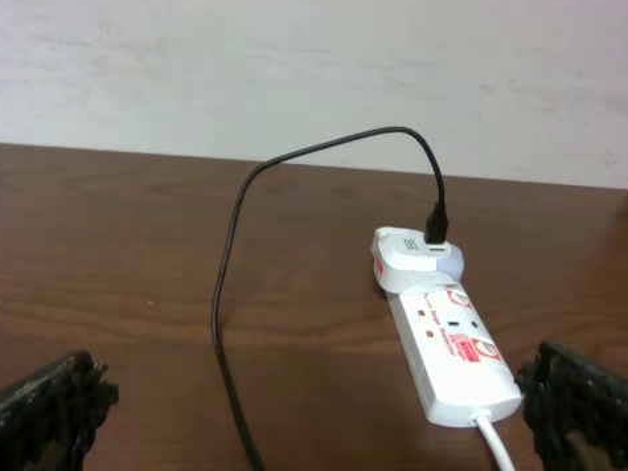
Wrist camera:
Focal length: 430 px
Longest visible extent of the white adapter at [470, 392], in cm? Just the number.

15.9

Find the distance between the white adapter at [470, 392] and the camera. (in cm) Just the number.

27.2

